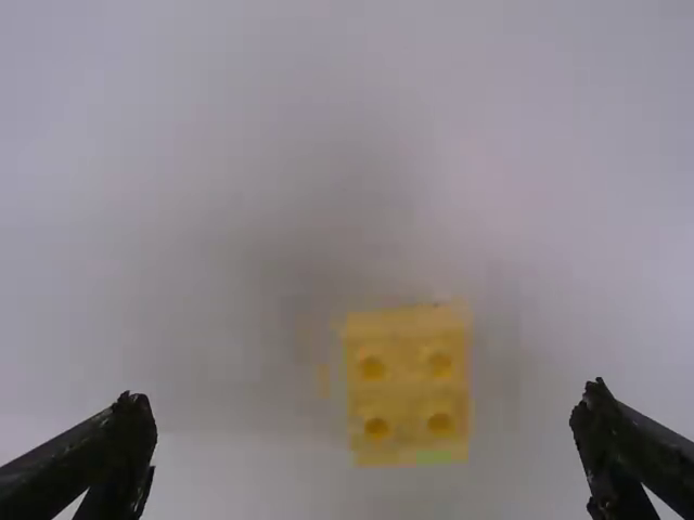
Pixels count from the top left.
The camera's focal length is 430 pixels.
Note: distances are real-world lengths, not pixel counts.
- Euclidean point (169, 101)–point (312, 221): 4.9 centimeters
- Euclidean point (647, 61)–point (504, 360): 8.7 centimeters
- Euclidean point (398, 303)–point (522, 145): 5.4 centimeters
- depth of point (398, 303): 12.2 centimeters
- distance camera to point (312, 221): 11.7 centimeters
- lens-to-point (504, 360) distance: 12.5 centimeters
- depth of point (169, 101): 11.1 centimeters
